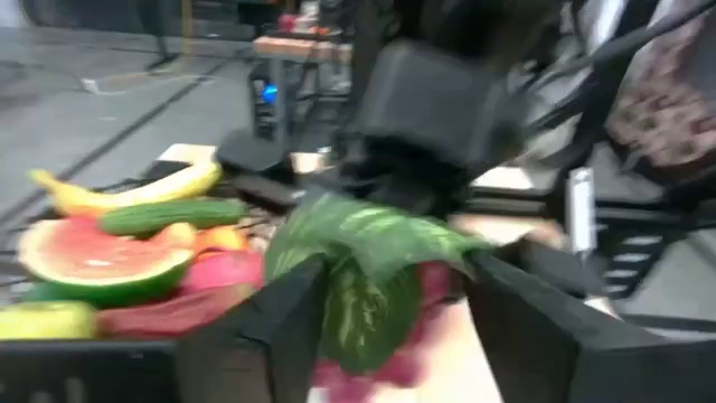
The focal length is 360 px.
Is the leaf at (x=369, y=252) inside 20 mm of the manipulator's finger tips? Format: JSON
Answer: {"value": true}
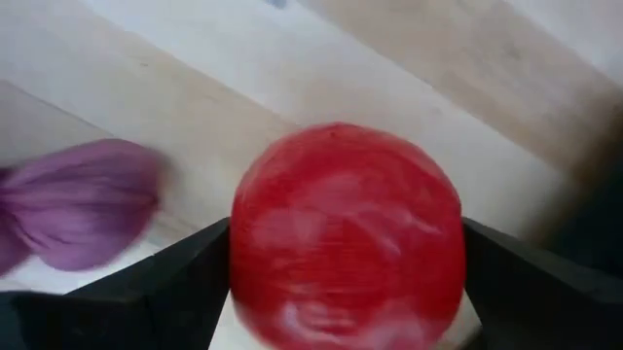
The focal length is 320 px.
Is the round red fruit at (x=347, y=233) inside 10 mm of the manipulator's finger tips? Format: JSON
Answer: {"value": false}
